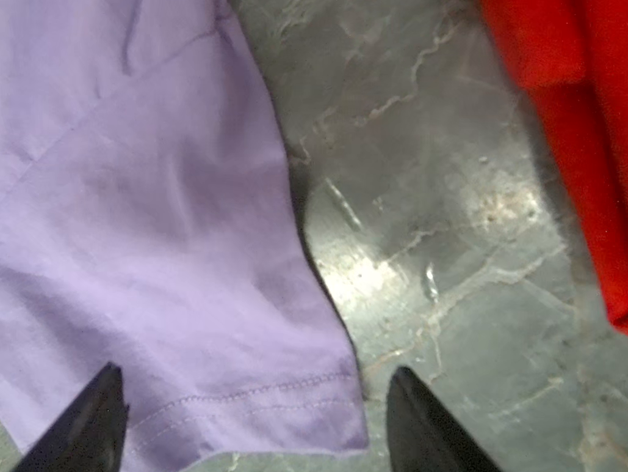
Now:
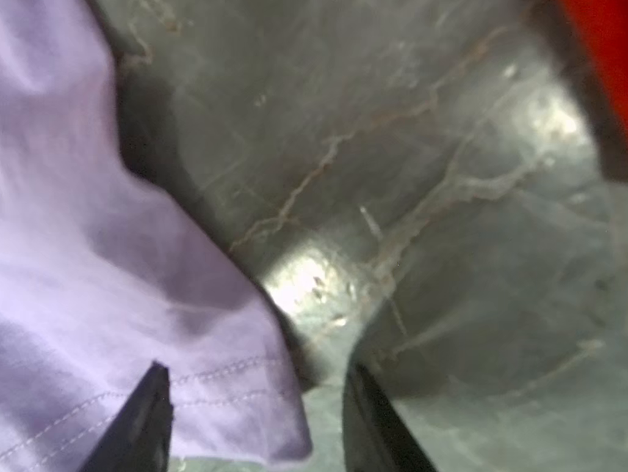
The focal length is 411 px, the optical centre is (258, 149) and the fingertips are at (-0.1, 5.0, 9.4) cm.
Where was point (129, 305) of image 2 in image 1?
[237, 326]
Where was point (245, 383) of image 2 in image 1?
[319, 393]
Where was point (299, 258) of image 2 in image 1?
[379, 305]
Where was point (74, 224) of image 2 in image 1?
[248, 265]
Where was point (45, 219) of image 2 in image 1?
[225, 258]
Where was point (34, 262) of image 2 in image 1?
[178, 285]
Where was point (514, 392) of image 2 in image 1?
[505, 411]
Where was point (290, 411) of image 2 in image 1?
[358, 414]
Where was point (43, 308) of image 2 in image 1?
[155, 322]
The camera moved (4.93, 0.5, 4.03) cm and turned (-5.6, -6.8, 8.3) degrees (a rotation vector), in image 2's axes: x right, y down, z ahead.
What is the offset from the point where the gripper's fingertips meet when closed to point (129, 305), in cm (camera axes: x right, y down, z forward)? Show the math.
Same point in image 1: (237, 326)
Lens distortion: small
With the camera's turn undone = (237, 326) rotated by (5.6, 6.8, -8.3) degrees = (308, 279)
Parallax in x = 308 - 129 = 179 px
Pixels from centre = 308 - 258 = 50 px
Depth = (focal length * move right - pixels from centre * move ahead) / parallax = (411 * 4.93 - 50 * 4.03) / 179 = (2026.23 - 201.5) / 179 = 1824.73 / 179 = 10.2 cm
Right of the camera ~ -3.2 cm
Down from the camera ~ 3.6 cm
Offset = (right, down, depth) - fingertips = (-3.2, 3.6, 10.2) - (-0.1, 5.0, 9.4) = (-3.1, -1.4, 0.8) cm
Is that point where the fingertips would close? maybe
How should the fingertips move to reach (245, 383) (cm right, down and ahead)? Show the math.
Same point in image 1: (319, 393)
Lens distortion: small
With the camera's turn undone = (319, 393) rotated by (5.6, 6.8, -8.3) degrees = (397, 333)
Parallax in x = 397 - 245 = 152 px
Pixels from centre = 397 - 258 = 139 px
Depth = (focal length * move right - pixels from centre * move ahead) / parallax = (411 * 4.93 - 139 * 4.03) / 152 = (2026.23 - 560.17) / 152 = 1466.06 / 152 = 9.6 cm
Right of the camera ~ -0.3 cm
Down from the camera ~ 5.1 cm
Offset = (right, down, depth) - fingertips = (-0.3, 5.1, 9.6) - (-0.1, 5.0, 9.4) = (-0.2, 0.1, 0.2) cm
Is that point where the fingertips would close? yes
